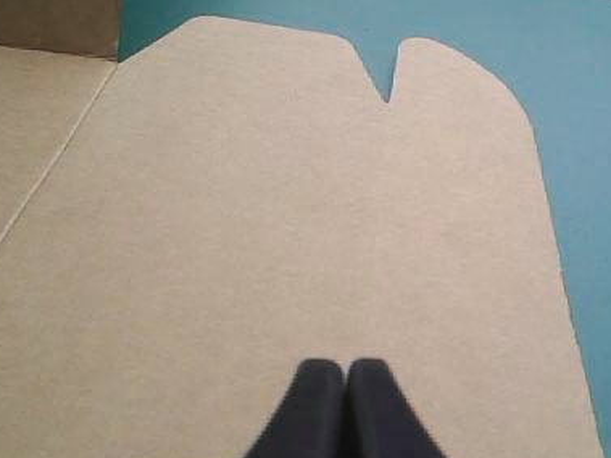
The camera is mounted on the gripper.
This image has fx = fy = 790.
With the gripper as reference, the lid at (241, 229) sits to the left.
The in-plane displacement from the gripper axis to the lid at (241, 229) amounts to 5.1 cm left and 8.5 cm down.
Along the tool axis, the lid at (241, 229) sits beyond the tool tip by 28.1 cm.
